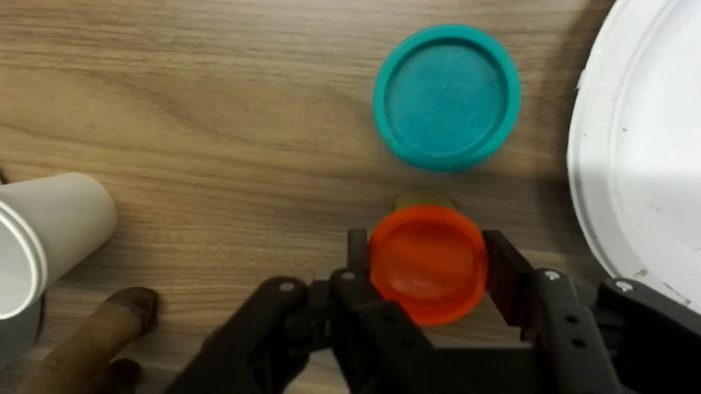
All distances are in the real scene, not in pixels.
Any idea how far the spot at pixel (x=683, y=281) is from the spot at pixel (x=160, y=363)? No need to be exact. 30 cm.
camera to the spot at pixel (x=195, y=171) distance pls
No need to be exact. 22 cm.
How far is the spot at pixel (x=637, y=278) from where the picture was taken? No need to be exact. 19 cm.
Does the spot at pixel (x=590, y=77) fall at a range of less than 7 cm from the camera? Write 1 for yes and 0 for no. 0
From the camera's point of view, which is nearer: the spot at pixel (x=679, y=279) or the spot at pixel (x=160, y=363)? The spot at pixel (x=679, y=279).
